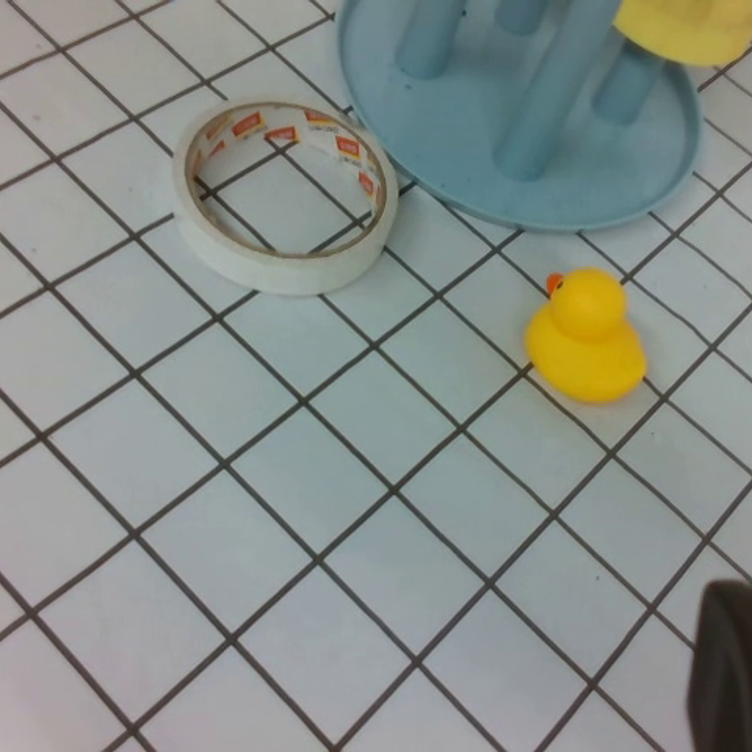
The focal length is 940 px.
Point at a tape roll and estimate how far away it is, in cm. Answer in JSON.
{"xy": [278, 273], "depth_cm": 36.5}
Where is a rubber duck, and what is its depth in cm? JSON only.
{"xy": [585, 345], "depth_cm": 36.6}
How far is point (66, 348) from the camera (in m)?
0.342
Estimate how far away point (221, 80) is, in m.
0.421
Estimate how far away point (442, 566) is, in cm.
33.4
